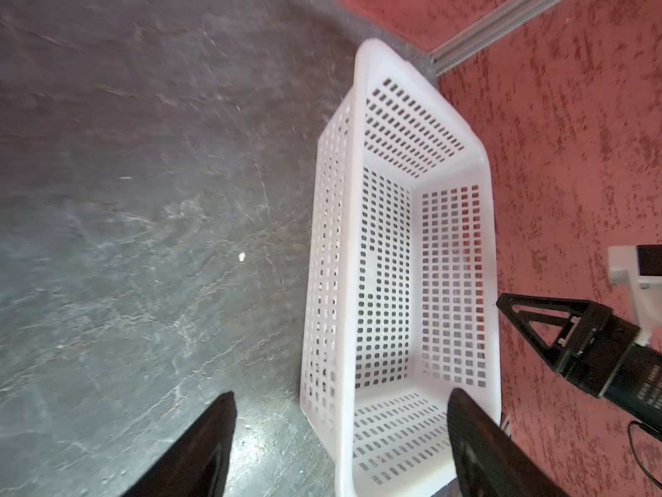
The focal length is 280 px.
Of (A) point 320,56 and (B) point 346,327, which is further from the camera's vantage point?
(A) point 320,56

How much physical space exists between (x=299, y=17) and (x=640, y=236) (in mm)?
567

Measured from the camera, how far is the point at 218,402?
0.09 metres

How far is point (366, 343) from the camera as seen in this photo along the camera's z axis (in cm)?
33.6

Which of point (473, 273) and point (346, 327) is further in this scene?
point (473, 273)

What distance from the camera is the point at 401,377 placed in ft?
1.24

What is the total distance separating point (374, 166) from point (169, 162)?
24.3cm

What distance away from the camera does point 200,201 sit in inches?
9.19

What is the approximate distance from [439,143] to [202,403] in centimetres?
36.3

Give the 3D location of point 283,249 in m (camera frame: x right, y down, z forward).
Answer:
(-0.046, 0.001, 0.280)

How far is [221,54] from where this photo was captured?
257 millimetres

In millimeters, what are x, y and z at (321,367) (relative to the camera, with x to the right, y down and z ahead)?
(-7, 94, 237)

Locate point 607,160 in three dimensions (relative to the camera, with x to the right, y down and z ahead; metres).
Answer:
(0.438, -0.131, 0.422)

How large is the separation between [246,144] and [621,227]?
564 mm

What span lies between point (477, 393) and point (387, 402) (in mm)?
114

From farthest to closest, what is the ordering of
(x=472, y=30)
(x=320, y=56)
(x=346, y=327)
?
(x=472, y=30) → (x=320, y=56) → (x=346, y=327)

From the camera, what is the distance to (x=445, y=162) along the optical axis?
0.39 m

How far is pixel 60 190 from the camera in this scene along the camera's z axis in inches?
7.13

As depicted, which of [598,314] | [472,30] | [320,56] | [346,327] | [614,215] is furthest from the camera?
[472,30]

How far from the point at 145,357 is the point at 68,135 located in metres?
0.14

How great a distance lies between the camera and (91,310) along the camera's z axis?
0.607 feet

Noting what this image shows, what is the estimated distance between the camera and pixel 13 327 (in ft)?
0.54

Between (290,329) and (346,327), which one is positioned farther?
(290,329)
